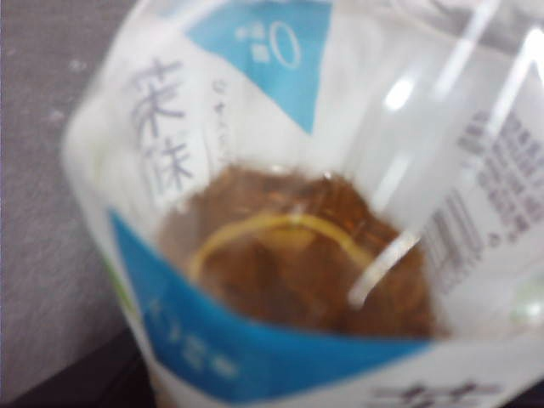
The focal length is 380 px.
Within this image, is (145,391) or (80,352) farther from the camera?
(80,352)

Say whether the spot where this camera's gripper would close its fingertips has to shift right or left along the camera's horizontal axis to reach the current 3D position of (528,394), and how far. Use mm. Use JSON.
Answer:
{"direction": "right", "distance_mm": 43}

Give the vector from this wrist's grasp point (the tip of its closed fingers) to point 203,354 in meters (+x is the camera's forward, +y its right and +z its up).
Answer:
(-0.018, -0.021, -0.011)

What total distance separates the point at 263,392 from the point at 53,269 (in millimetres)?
148

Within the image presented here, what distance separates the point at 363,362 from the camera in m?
0.108

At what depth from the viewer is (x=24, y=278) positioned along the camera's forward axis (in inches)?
8.16

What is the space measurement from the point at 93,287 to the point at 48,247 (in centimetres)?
3.9

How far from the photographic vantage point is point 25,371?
0.179m

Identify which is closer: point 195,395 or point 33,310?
point 195,395

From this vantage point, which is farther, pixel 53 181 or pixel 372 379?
pixel 53 181

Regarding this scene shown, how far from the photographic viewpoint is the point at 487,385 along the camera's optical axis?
70mm

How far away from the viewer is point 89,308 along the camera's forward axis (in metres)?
0.202

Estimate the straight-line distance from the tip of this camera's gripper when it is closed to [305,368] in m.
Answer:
0.032

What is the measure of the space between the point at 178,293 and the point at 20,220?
164 millimetres

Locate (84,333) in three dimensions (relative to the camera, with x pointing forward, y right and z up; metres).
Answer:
(0.194, -0.097, -0.065)

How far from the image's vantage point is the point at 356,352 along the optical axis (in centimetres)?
11.1

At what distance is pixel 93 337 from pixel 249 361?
3.94 inches

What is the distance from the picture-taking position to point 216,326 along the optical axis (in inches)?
4.58

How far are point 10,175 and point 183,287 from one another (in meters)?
0.198

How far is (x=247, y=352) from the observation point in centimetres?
13.9

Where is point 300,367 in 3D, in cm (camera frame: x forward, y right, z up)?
(13.7, 0.8, -5.8)

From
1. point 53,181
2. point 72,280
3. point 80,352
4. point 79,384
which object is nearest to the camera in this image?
point 79,384

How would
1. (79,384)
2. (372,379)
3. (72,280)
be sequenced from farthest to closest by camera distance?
(72,280)
(372,379)
(79,384)

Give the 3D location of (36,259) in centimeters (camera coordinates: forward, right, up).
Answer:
(21.5, -13.5, -3.1)

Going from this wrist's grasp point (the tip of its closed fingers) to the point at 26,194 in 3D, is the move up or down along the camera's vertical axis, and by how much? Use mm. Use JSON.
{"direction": "up", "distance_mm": 36}

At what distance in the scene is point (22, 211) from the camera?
0.773 feet
